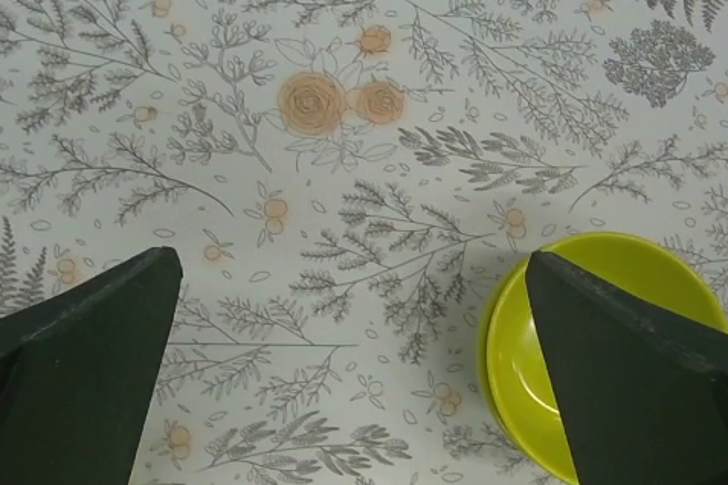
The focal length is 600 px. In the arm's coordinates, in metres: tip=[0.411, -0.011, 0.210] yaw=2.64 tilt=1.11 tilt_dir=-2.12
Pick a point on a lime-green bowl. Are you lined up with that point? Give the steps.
Lime-green bowl: pixel (638, 266)
Spot straight below the gripper: (318, 302)
Error right in the image ≈ 0.151 m
Error up in the image ≈ 0.016 m
Image right, in the arm's axes = (cos(yaw), sin(yaw)) = (cos(2.64), sin(2.64)) = (-0.877, 0.481)
Image up, in the arm's axes = (-sin(yaw), cos(yaw)) = (-0.481, -0.877)
Move = error right * image right + error up * image up = 0.151 * (-0.877, 0.481) + 0.016 * (-0.481, -0.877) = (-0.140, 0.059) m
Target = tip + move = (0.411, -0.011) + (-0.140, 0.059) = (0.271, 0.048) m
Length of the move = sqrt((-0.140)^2 + 0.059^2) = 0.152 m
Lined up (within 0.02 m)? 0.152 >= 0.02, so no
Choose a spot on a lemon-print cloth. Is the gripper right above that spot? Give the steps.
Lemon-print cloth: pixel (354, 63)
Spot straight below the gripper: (318, 302)
Error right in the image ≈ 0.018 m
Error up in the image ≈ 0.141 m
Image right, in the arm's axes = (cos(yaw), sin(yaw)) = (cos(2.64), sin(2.64)) = (-0.877, 0.481)
Image up, in the arm's axes = (-sin(yaw), cos(yaw)) = (-0.481, -0.877)
Move = error right * image right + error up * image up = 0.018 * (-0.877, 0.481) + 0.141 * (-0.481, -0.877) = (-0.084, -0.115) m
Target = tip + move = (0.411, -0.011) + (-0.084, -0.115) = (0.327, -0.126) m
Length of the move = sqrt((-0.084)^2 + (-0.115)^2) = 0.142 m
Lined up (within 0.02 m)? 0.142 >= 0.02, so no
